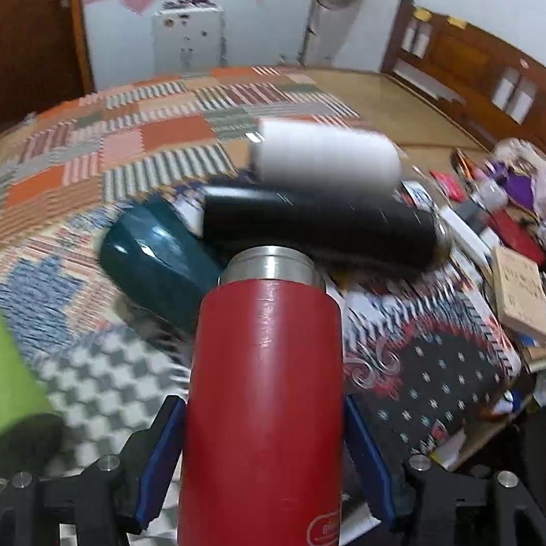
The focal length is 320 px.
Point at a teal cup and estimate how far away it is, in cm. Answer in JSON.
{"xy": [158, 267], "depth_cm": 18.5}
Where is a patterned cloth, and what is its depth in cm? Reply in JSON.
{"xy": [429, 370], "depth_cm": 22.7}
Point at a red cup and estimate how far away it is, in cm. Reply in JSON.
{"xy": [263, 421], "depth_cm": 9.5}
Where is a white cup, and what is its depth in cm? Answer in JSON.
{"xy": [324, 155], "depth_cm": 23.9}
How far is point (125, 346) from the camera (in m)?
0.221
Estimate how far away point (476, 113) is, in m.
0.914
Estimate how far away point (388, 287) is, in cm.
26.7
